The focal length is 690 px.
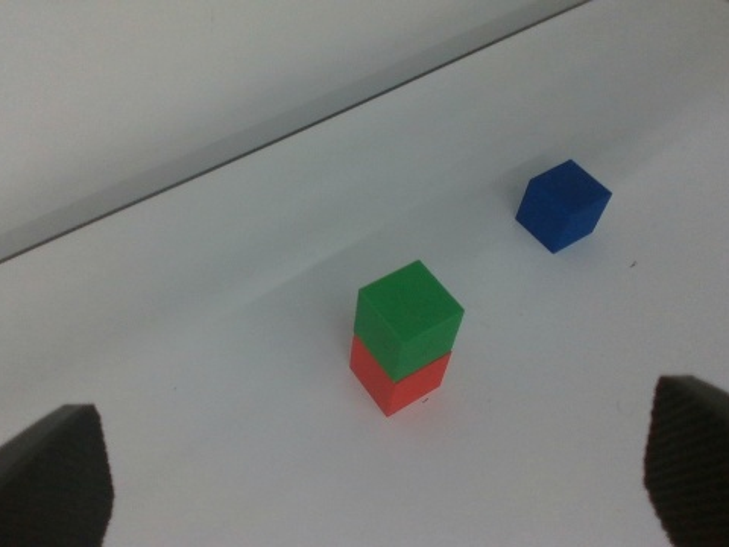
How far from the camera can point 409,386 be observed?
478mm

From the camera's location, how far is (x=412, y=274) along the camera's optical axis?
0.446 metres

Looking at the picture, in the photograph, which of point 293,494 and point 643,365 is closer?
point 293,494

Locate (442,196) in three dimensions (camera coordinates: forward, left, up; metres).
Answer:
(0.661, -0.075, 0.074)

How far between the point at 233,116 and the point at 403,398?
1.188ft

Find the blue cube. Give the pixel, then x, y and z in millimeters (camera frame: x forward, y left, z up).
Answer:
(564, 204), at (584, -168, 58)

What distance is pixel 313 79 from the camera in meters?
0.738

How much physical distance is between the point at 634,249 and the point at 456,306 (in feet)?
0.876

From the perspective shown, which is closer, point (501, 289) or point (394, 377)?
point (394, 377)

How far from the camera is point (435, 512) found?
46.1 centimetres

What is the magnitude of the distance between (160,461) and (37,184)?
0.932ft

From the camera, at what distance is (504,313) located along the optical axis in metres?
0.571

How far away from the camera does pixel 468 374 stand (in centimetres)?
53.0

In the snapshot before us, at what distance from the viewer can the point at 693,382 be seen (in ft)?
0.371

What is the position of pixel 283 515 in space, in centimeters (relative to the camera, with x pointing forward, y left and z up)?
(45.0, 5.3, -15.9)

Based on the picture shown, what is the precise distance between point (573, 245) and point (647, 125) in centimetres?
19.9

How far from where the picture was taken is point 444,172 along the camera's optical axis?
681 mm

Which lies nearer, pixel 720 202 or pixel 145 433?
pixel 145 433
